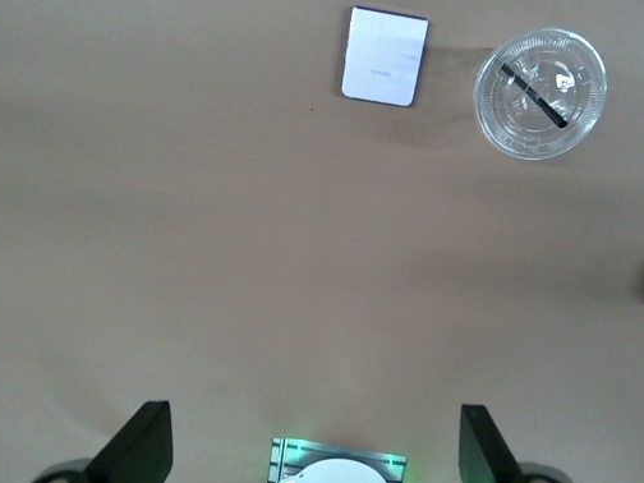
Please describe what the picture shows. The picture shows a pale rectangular object and a clear round plastic container with a dark stick-like piece on a plain beige surface, with two black gripper fingers and part of a greenish-lit device at the bottom edge.
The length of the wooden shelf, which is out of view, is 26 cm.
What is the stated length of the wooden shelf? 26 cm
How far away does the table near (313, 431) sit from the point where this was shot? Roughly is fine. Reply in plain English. Seen from the camera, the table near (313, 431) lies at a depth of 707 millimeters.
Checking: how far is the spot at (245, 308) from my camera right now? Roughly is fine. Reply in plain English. Along the camera's viewing axis, the spot at (245, 308) is 637 millimeters out.
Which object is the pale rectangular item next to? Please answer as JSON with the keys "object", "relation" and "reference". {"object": "pale rectangular item", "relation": "next to", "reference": "clear round plastic container"}
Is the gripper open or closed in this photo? It is open.
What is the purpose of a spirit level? A spirit level is used to check whether a surface is perfectly horizontal or vertical.
